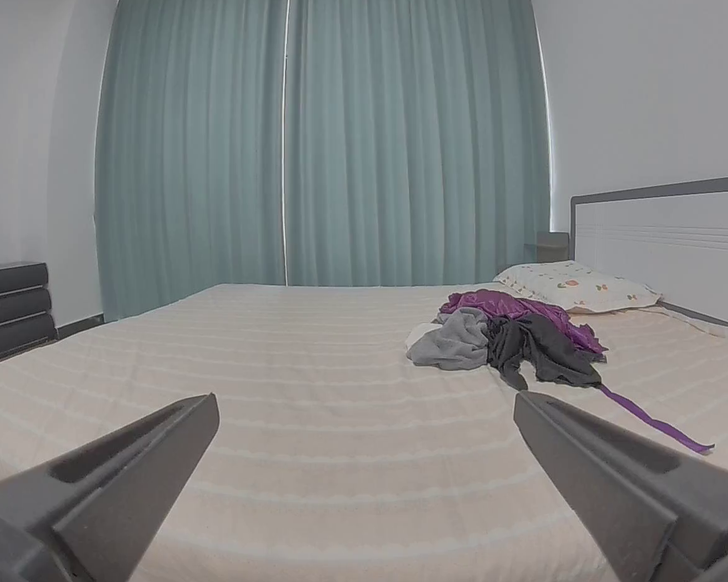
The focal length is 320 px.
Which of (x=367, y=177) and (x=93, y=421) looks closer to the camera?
(x=93, y=421)

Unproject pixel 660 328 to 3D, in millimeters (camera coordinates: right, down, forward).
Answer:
(898, 147, 773)

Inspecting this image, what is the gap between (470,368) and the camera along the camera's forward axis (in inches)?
27.72

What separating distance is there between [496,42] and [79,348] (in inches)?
102.17

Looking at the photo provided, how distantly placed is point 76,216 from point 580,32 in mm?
3491

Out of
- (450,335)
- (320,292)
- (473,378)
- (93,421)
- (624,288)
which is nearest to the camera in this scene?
(93,421)

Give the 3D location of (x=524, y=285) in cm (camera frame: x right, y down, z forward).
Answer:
(70.0, -1.0, 132.9)

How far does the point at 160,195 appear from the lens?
1998 millimetres

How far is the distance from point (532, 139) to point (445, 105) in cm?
60.6

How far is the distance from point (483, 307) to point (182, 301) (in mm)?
1248

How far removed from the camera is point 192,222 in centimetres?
201.5

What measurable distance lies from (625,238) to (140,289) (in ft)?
9.82

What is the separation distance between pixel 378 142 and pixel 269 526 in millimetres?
1907

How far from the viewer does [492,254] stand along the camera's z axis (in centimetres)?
194.0

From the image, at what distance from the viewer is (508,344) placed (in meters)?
0.69

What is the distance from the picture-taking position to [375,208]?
1906 mm

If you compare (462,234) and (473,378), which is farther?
(462,234)

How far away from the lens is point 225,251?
202.7cm

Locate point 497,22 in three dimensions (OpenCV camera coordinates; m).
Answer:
(0.896, -1.739, 1.585)

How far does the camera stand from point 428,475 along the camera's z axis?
1.331ft

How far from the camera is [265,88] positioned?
5.842 ft

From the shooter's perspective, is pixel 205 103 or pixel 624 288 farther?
pixel 205 103

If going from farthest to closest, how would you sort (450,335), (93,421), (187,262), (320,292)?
1. (187,262)
2. (320,292)
3. (450,335)
4. (93,421)
